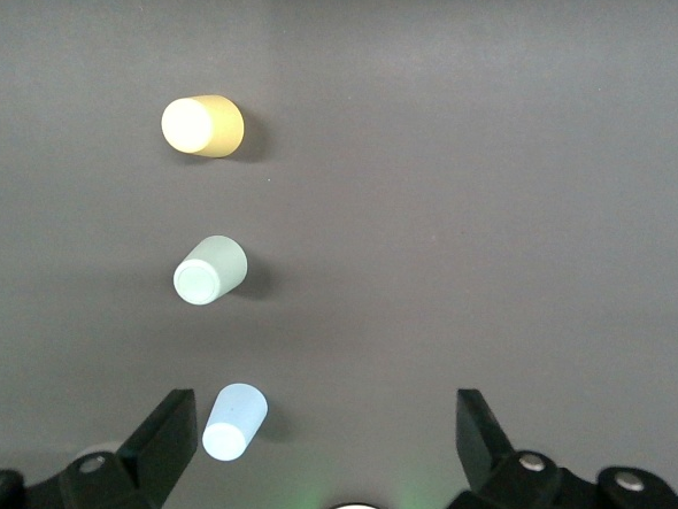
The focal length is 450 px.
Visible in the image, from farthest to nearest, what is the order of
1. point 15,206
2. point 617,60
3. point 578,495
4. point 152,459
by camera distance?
point 15,206, point 617,60, point 152,459, point 578,495

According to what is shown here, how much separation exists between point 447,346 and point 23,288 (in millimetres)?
600

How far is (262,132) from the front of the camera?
0.550 m

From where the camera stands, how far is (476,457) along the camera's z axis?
12.6cm

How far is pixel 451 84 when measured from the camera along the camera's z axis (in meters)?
0.520

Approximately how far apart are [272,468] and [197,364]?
0.203m

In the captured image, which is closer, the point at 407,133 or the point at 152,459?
the point at 152,459

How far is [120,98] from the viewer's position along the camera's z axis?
55.0 centimetres

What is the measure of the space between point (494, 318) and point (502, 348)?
47 mm

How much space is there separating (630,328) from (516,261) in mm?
185

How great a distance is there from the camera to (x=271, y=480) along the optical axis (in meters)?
0.693

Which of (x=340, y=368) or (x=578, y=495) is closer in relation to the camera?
(x=578, y=495)

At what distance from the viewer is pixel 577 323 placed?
1.939 ft

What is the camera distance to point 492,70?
20.18 inches

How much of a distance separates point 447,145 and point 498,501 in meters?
0.498

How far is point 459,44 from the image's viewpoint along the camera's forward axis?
507 mm

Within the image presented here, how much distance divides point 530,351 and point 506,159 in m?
0.265

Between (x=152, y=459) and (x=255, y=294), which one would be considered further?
(x=255, y=294)

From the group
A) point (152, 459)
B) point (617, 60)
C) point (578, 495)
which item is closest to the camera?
point (578, 495)

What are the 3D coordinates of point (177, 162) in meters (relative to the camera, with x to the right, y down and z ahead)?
(-0.206, -0.117, 0.568)

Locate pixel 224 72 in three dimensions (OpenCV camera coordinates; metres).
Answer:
(-0.138, -0.219, 0.534)

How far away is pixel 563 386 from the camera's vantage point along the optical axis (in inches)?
24.33

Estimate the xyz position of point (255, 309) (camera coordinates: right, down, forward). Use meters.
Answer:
(-0.114, 0.076, 0.616)
